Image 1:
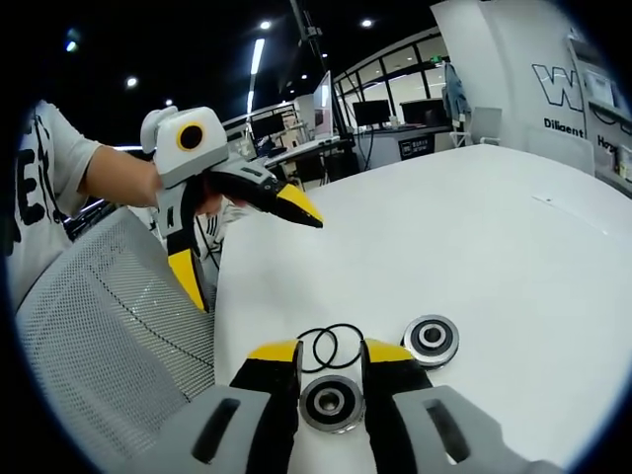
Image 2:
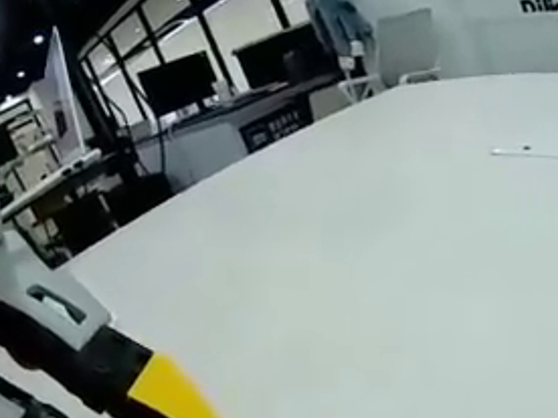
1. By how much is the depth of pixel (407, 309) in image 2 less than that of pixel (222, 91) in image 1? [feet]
9.3 feet
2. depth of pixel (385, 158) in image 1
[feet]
6.8 feet
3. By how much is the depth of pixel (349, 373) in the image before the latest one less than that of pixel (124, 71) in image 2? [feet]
14.5 feet
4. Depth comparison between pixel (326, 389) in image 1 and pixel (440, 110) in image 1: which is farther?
Pixel (440, 110) in image 1
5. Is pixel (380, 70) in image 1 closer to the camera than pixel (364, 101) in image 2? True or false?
False
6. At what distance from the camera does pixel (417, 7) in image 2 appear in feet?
7.0 feet
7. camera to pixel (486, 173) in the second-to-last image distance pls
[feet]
1.3 feet
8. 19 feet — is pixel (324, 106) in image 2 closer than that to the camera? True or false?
True
